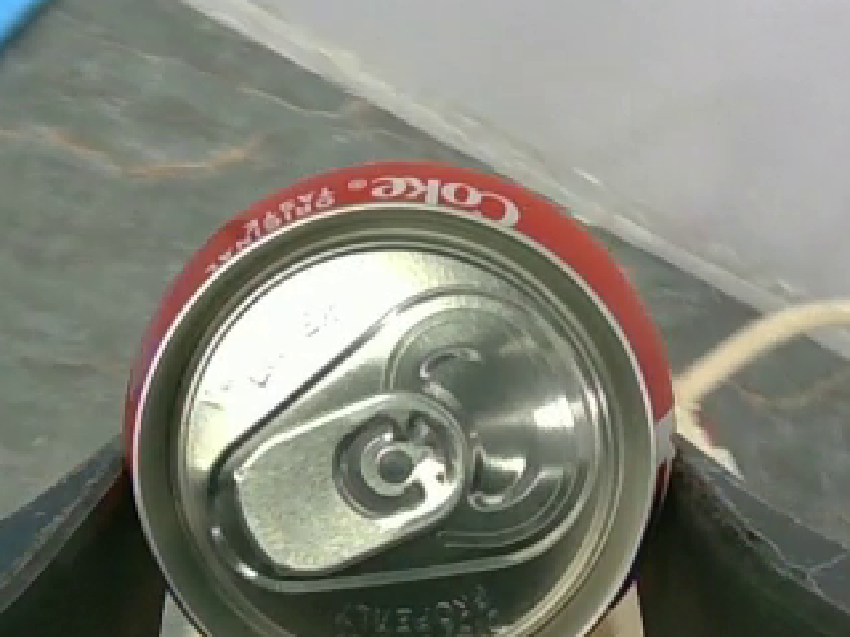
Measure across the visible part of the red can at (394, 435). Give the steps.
Physical size ≈ 5.8 cm
Opposite edges: (143, 341), (643, 530)
Apparent size = sqrt((643 - 143)^2 + (530 - 341)^2) = 535 px
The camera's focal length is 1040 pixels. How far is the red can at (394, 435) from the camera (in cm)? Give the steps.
Distance from the camera = focal length * physical size / apparent size = 1040 * 5.8 / 535 = 11.3 cm
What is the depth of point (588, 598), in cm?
11.2
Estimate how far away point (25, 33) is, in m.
0.59
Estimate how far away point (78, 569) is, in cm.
10.1
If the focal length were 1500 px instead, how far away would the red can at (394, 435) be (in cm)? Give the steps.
Distance from the camera = focal length * physical size / apparent size = 1500 * 5.8 / 535 = 16.3 cm
